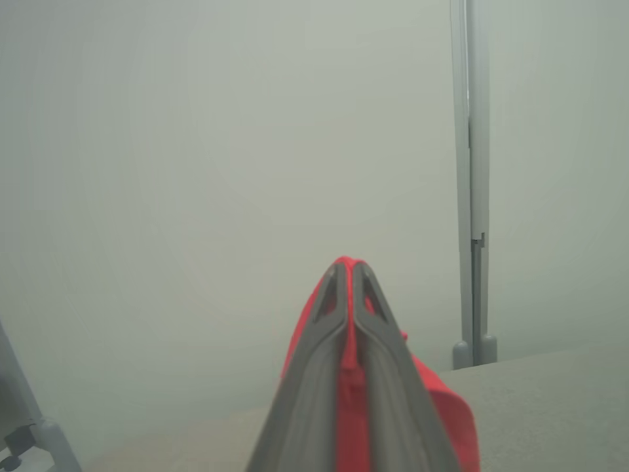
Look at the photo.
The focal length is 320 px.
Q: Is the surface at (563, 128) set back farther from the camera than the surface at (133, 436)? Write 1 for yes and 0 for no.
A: 0
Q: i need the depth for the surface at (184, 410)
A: 74 cm
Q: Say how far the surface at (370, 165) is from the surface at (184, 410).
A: 67 cm
